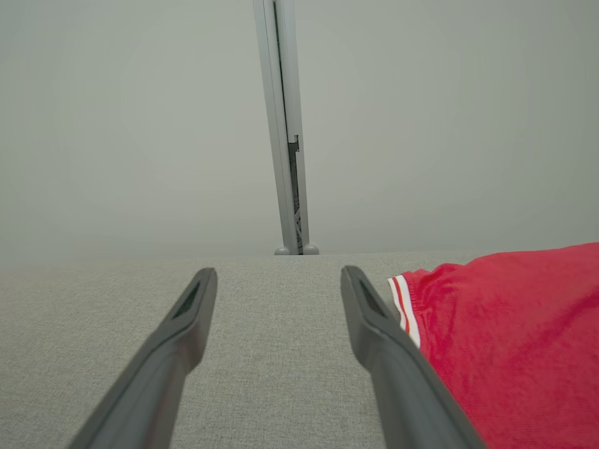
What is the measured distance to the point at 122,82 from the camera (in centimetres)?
62.4

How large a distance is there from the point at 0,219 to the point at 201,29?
0.75m

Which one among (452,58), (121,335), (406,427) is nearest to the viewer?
(406,427)

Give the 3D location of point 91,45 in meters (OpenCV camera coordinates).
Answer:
(-0.435, -0.376, 0.595)

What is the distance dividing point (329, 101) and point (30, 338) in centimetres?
61.7

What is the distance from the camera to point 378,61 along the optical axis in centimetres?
59.6

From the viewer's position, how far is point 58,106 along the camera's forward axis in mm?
644

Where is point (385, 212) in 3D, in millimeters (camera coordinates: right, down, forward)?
(197, -26, 727)

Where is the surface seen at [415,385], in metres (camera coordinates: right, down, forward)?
(0.024, 0.033, 0.065)

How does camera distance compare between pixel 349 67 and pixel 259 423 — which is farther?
pixel 349 67

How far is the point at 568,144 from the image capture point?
24.52 inches

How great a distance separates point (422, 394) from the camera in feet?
0.20

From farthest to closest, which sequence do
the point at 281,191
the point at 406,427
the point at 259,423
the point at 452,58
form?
1. the point at 281,191
2. the point at 452,58
3. the point at 259,423
4. the point at 406,427

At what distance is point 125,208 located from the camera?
2.435ft

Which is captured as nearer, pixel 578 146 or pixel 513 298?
pixel 513 298

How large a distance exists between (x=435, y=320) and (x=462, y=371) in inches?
1.92

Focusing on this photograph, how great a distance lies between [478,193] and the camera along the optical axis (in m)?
0.69

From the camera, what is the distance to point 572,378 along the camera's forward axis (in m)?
0.19

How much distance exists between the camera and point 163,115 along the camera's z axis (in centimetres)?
65.2

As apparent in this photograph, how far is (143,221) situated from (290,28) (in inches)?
21.95

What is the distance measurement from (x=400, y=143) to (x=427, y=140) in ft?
0.17

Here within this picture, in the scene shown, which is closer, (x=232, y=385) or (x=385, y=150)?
(x=232, y=385)

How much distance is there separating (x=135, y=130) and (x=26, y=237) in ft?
1.58
